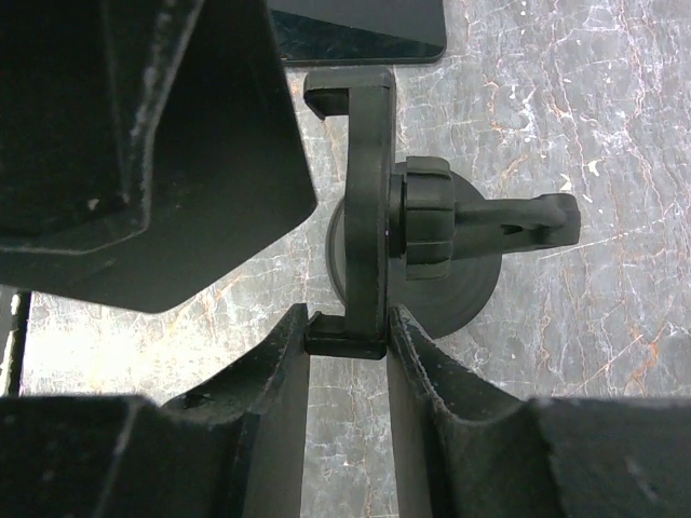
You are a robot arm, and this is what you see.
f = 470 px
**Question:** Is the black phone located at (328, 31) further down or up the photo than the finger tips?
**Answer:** up

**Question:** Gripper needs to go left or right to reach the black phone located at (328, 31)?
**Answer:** left

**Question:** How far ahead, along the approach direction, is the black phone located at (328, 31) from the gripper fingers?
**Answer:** roughly 21.8 cm

